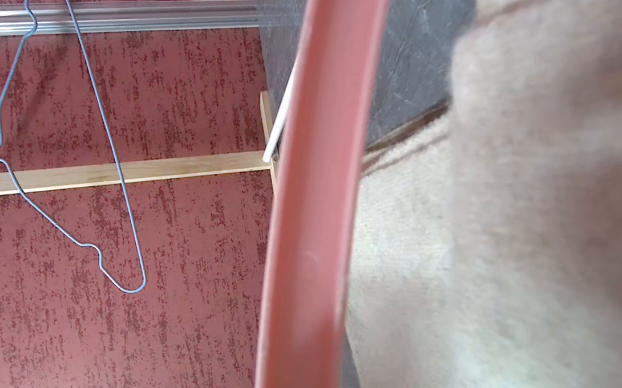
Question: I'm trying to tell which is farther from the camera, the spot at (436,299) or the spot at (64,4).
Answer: spot at (64,4)

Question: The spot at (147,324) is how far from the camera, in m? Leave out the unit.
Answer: 0.617

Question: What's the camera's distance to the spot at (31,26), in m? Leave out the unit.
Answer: 0.612

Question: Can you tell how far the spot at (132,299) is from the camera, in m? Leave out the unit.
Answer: 0.615

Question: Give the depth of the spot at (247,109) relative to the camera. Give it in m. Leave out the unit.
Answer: 0.715

